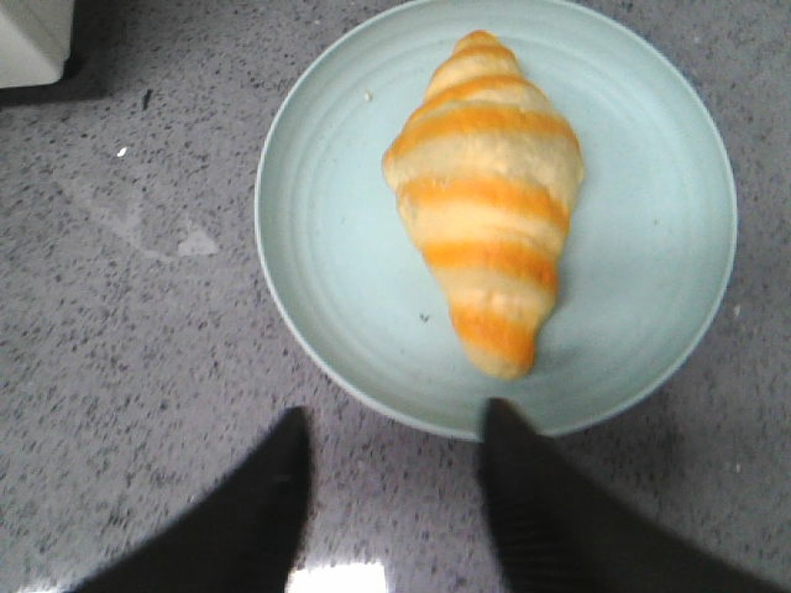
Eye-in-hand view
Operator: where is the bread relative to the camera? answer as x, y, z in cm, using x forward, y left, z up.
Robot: (23.6, -3.2, 4.6)
